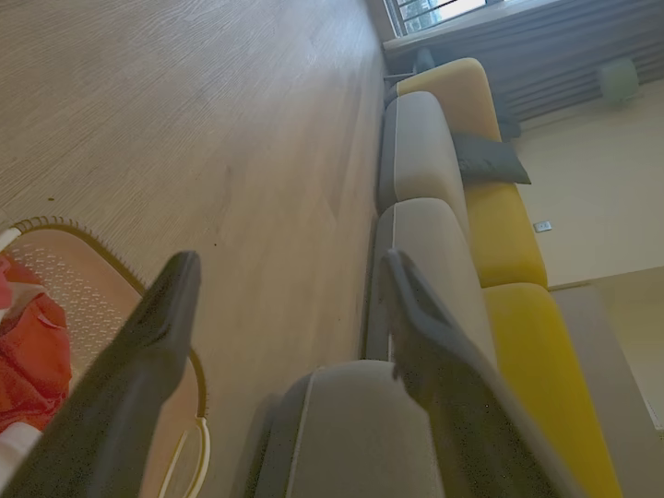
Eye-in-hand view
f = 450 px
Question: Seen from the camera, which is farther off, point (17, 88) or point (483, 190)?
Answer: Point (483, 190)

Question: How far off is point (296, 195) from whoever took this picture?
Answer: 132 centimetres

Question: Please determine how far apart point (395, 76) and point (17, 88) are.
Answer: 332 centimetres

Question: How far away from the viewer does point (615, 178) sit?
Answer: 322 centimetres

Question: What's the range from the camera to point (6, 404)?
Answer: 42 centimetres

